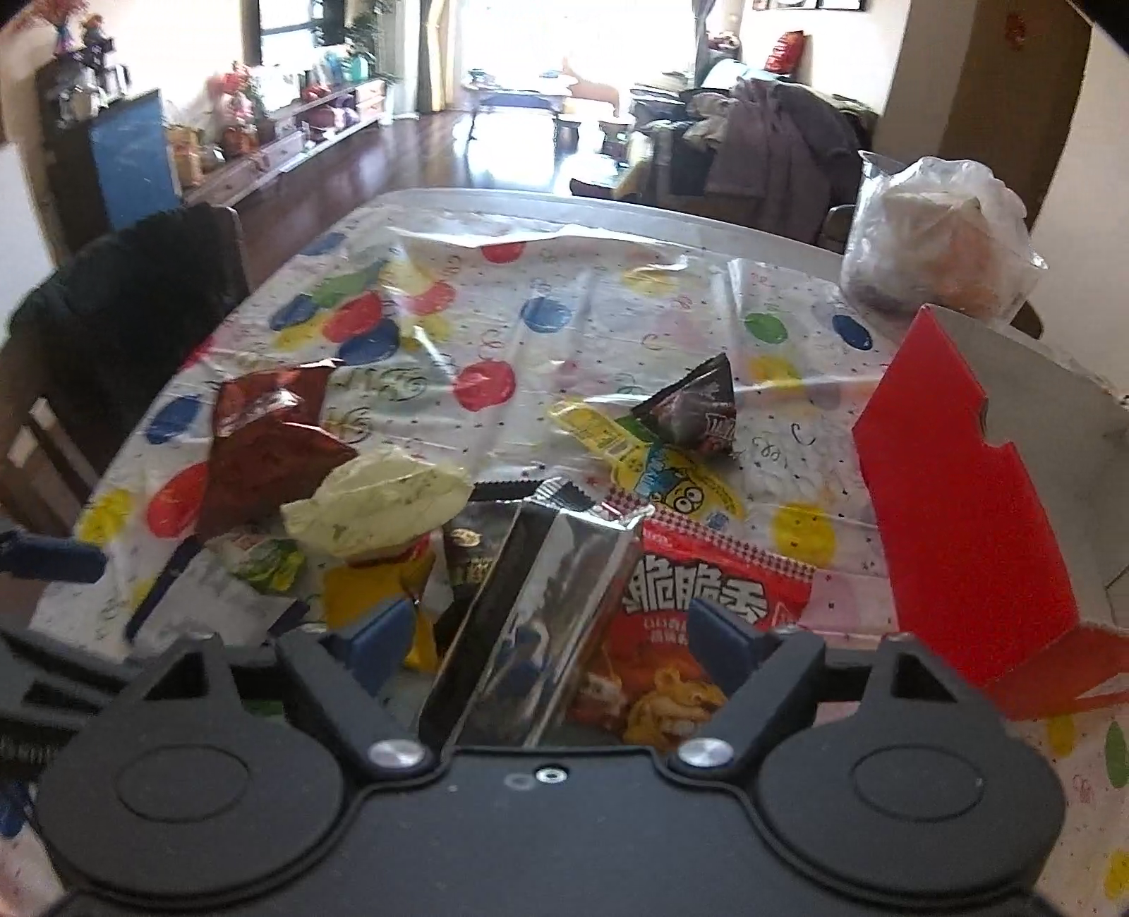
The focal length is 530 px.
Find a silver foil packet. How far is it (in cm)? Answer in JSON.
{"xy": [507, 679], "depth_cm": 16.5}
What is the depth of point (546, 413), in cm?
30.1
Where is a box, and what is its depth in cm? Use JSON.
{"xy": [993, 456], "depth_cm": 17.5}
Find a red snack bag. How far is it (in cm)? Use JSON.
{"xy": [644, 689], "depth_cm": 17.2}
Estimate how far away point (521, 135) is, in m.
3.211
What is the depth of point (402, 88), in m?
3.425
